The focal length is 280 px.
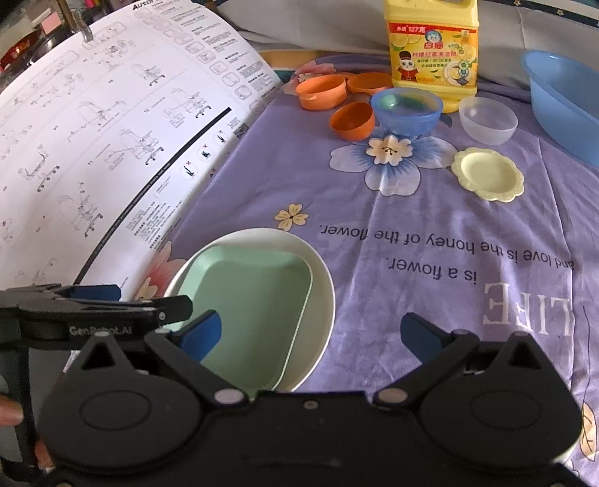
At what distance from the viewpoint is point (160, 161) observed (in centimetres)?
40.1

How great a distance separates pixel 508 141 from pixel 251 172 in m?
0.39

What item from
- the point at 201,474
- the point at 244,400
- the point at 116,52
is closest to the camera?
the point at 201,474

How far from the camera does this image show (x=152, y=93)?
40.1 cm

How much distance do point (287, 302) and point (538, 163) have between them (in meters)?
0.38

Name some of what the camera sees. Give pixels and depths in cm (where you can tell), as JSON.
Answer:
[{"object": "blue bowl", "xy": [406, 111]}, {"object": "small orange bowl", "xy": [352, 120], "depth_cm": 37.6}, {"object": "clear bowl", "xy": [487, 120]}, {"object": "blue basin", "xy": [562, 101]}, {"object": "white round plate", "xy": [318, 307], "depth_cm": 22.6}, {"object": "yellow detergent jug", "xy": [434, 49], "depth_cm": 31.3}]

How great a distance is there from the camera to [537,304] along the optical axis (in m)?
0.19

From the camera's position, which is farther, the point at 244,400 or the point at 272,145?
the point at 272,145

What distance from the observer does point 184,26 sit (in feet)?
1.48

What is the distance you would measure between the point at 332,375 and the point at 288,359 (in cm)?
3.8

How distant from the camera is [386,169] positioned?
332mm

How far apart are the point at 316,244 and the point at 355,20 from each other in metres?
0.47

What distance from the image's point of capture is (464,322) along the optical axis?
0.20m

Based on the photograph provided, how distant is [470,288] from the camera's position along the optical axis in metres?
0.22

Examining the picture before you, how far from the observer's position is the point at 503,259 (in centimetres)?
22.1

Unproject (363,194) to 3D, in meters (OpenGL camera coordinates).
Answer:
(0.062, 0.061, -0.314)

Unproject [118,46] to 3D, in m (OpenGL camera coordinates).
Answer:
(-0.401, 0.425, -0.361)

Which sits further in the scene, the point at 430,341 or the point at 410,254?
the point at 410,254
